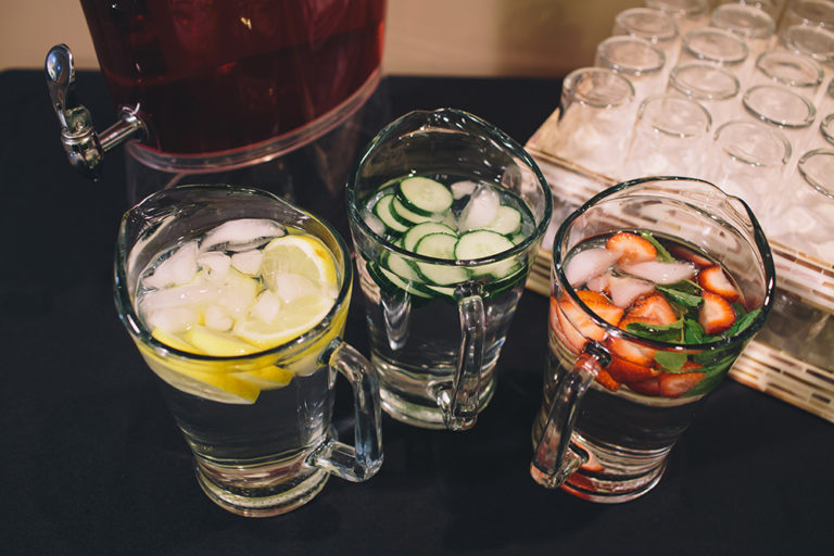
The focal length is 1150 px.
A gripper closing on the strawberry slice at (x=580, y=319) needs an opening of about 3.1 cm.
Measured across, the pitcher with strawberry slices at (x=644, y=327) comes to 12.6 cm.
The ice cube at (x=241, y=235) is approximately 2.1 cm in width.
